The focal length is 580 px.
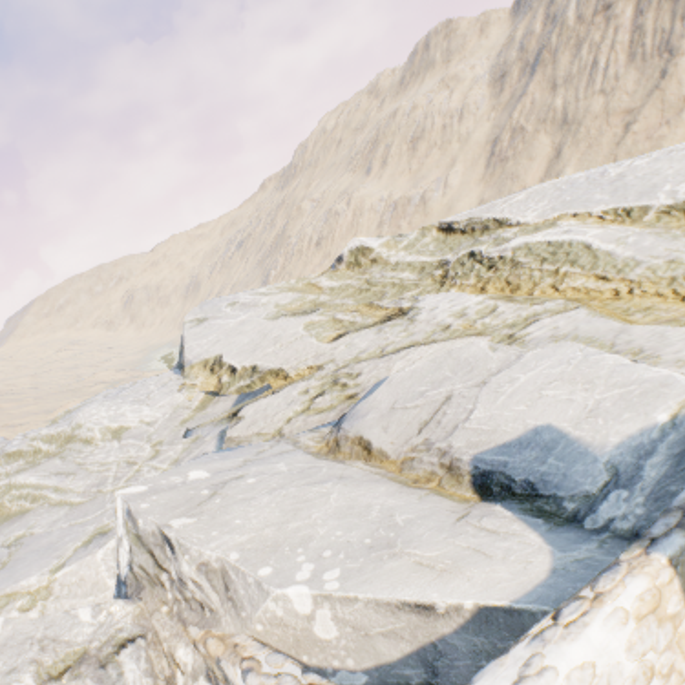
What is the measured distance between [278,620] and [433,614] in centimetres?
148

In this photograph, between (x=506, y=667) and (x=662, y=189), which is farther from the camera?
(x=662, y=189)

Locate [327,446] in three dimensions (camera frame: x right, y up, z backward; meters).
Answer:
(-0.25, -1.54, -8.55)

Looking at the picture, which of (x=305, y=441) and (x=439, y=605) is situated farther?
(x=305, y=441)

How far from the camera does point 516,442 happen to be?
22.6ft

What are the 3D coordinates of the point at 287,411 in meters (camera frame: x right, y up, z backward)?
(-1.11, -1.36, -11.26)

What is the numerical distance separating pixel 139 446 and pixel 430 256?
8153 mm

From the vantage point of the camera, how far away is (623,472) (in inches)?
244

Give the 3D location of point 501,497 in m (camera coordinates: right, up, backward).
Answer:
(1.70, -1.71, -6.58)

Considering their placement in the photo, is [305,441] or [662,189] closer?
[305,441]

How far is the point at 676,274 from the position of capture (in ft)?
35.5

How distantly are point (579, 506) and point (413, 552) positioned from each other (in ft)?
5.76

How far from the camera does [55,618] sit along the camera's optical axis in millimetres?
6230

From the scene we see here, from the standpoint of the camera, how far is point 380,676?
5.60 meters

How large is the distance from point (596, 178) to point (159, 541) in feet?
38.8

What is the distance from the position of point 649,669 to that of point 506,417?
328 cm

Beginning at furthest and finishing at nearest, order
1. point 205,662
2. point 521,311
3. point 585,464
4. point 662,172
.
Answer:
point 662,172, point 521,311, point 585,464, point 205,662

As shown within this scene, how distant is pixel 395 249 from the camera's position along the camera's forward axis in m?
15.5

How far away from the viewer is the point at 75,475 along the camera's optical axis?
12.4 m

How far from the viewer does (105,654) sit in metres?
5.89

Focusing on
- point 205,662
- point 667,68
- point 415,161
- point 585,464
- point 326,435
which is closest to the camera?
point 205,662

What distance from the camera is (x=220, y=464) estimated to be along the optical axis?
26.1 ft

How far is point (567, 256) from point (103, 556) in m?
10.0
